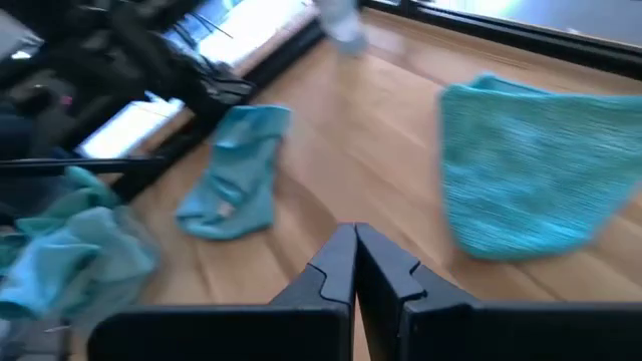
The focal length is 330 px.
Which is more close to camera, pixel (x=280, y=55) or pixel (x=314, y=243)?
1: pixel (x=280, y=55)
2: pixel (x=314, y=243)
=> 2
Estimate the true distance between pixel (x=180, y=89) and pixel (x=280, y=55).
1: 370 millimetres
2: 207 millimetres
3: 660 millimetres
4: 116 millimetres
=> 2
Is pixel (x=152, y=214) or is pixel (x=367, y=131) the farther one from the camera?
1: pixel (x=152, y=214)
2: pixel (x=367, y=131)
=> 1
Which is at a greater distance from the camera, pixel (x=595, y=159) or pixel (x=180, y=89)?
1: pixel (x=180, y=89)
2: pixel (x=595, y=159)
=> 1
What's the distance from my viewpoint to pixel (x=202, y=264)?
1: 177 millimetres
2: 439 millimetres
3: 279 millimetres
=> 2
